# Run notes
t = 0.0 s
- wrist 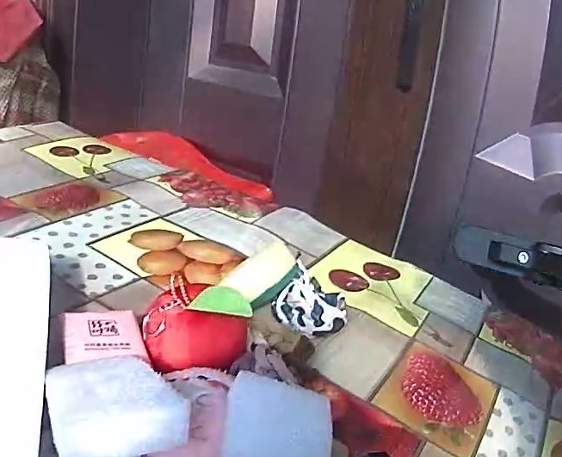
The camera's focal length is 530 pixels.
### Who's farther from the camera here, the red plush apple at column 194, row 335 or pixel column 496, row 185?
pixel column 496, row 185

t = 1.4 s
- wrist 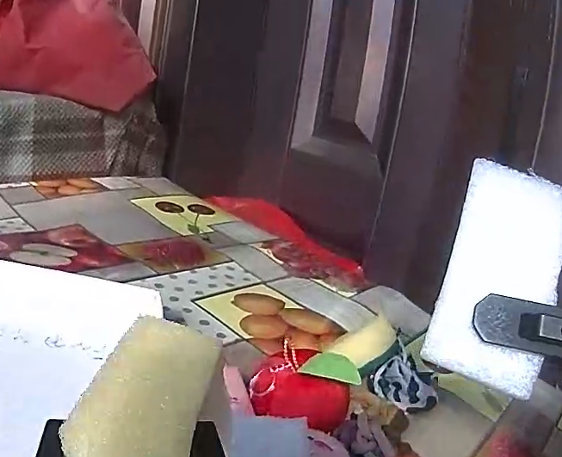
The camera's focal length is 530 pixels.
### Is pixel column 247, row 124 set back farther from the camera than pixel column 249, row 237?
yes

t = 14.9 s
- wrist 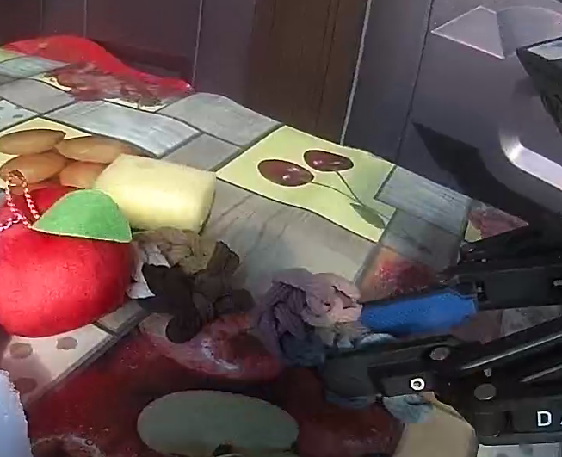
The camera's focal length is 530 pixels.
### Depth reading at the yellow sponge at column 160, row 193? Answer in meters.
0.264 m

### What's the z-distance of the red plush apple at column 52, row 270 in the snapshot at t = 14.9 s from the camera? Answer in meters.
0.175 m

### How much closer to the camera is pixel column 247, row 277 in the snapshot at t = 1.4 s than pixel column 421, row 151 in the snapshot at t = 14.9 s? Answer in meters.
0.110 m

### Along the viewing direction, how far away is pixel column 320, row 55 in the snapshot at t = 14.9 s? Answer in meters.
0.543 m

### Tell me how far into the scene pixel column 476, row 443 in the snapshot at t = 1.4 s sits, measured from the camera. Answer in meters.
0.367 m

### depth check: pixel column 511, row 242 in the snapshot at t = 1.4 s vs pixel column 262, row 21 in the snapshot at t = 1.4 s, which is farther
pixel column 262, row 21 in the snapshot at t = 1.4 s

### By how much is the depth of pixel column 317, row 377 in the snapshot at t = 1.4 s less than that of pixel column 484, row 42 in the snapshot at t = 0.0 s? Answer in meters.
0.368 m

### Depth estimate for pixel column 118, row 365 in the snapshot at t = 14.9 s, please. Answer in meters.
0.193 m

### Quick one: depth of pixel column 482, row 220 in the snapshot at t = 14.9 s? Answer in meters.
0.379 m

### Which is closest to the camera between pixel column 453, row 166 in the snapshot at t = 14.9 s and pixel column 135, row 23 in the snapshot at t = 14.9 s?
pixel column 453, row 166 in the snapshot at t = 14.9 s

